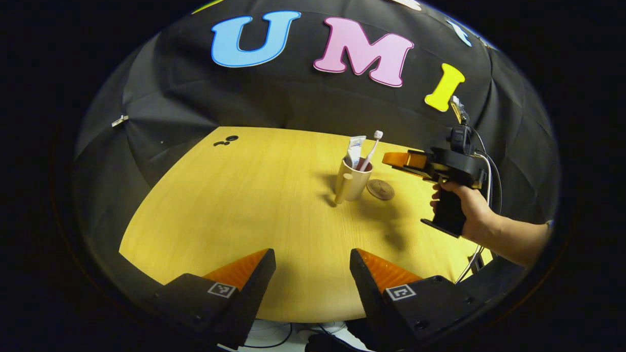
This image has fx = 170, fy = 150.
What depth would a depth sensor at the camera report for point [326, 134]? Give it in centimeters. approximately 71.8 cm
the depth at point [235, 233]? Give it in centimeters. approximately 28.3 cm
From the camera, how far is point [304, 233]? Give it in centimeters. approximately 31.2 cm
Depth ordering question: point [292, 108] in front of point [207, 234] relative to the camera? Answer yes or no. no
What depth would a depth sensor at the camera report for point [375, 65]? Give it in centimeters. approximately 43.5 cm
